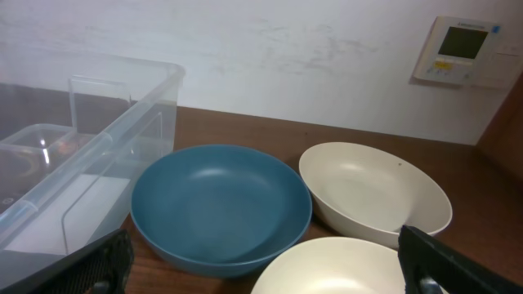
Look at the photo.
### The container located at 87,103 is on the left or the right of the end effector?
left

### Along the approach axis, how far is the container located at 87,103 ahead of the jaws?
34.3 centimetres

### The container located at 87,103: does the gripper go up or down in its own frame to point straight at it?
down

